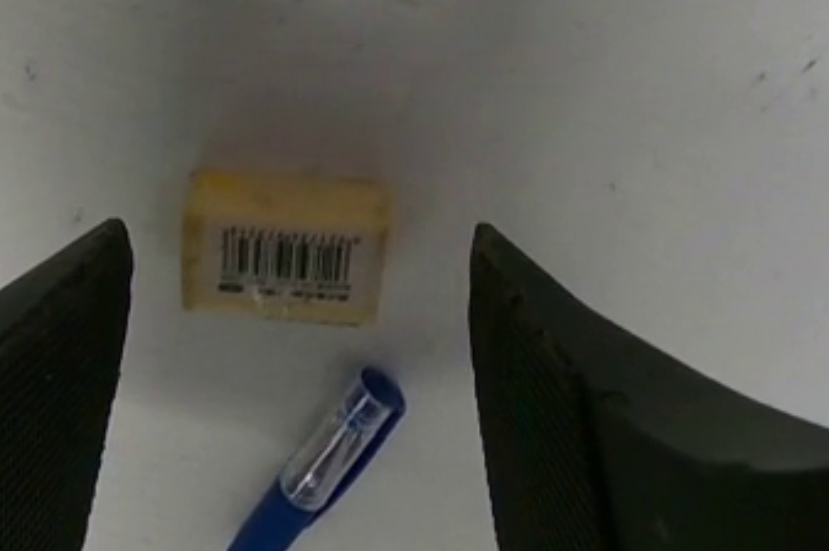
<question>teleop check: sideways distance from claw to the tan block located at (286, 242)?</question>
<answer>Left 0.2 cm.</answer>
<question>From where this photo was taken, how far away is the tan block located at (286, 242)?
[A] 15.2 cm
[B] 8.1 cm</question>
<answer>A</answer>
